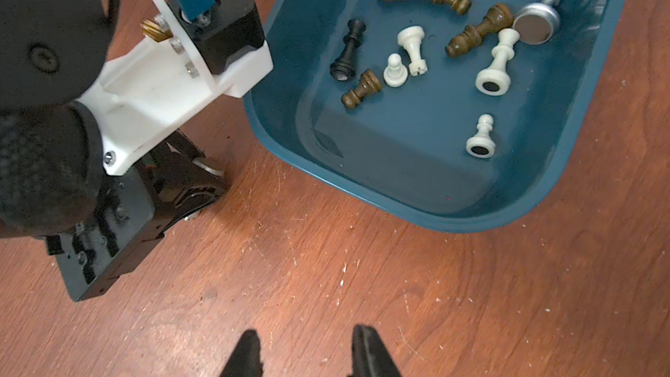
Getting the fingertips onto the black pawn seen at (341, 71) requires moving 16 millimetres to the right, 21 millimetres up and 180 millimetres forward.
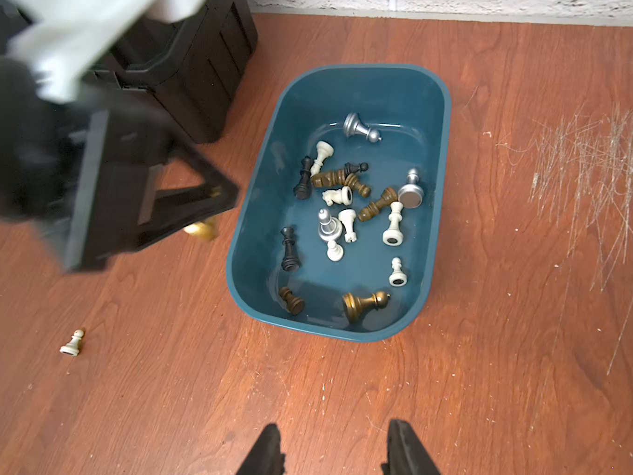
Getting the fingertips onto the teal storage box seen at (398, 97) requires moving 56 millimetres to the right, 89 millimetres up and 299 millimetres forward.
